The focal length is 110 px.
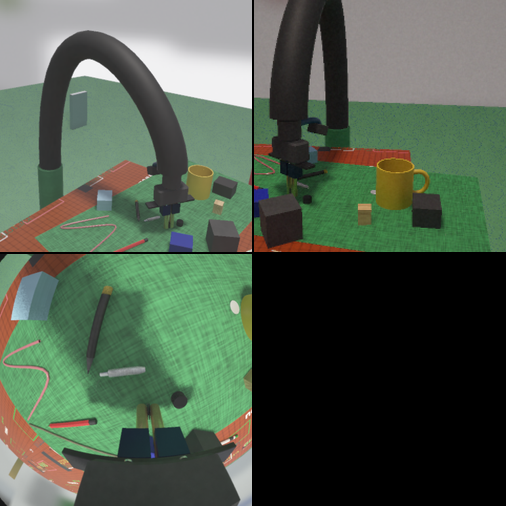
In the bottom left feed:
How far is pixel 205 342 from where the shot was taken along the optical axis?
0.353 feet

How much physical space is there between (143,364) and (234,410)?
0.645 feet

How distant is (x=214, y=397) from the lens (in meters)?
0.133

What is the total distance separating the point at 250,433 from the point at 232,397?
10.07 inches

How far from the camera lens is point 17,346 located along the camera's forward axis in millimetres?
128

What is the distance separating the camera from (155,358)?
0.122 meters

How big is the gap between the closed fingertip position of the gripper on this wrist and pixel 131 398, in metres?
0.024

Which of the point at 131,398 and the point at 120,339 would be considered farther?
the point at 131,398

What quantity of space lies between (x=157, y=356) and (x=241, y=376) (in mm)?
150

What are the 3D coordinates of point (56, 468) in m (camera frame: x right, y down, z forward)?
(-0.279, 0.325, 0.291)

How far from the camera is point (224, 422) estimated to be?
152mm

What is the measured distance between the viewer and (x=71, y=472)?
281 millimetres

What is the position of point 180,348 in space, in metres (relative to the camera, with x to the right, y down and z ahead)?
(0.060, -0.036, 0.114)

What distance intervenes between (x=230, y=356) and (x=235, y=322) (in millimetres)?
52

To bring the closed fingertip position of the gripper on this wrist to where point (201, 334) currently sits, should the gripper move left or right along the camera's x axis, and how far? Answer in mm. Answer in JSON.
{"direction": "right", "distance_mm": 59}

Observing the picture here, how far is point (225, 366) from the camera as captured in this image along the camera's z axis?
0.114 m

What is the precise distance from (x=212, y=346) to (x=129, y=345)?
102 millimetres

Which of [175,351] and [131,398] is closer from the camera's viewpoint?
[175,351]

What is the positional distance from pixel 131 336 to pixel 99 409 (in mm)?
104

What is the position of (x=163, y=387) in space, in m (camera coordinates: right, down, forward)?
(0.046, 0.009, 0.134)

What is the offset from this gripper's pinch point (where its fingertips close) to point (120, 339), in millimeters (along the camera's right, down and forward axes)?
(-34, -77, -21)

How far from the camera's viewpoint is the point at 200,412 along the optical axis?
5.69 inches

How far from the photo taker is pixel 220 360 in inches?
4.42
